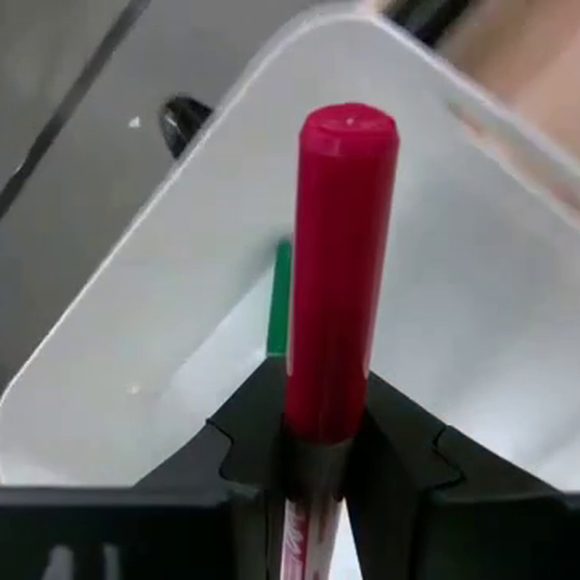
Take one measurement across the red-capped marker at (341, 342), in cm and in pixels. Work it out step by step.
True size ~ 1.0 cm
Edge pixels: (289, 339), (371, 344)
Size in pixels = sqrt((371 - 289)**2 + (344 - 339)**2) = 82 px
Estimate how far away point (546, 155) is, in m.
0.179
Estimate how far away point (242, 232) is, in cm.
19.5
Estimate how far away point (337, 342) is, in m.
0.064
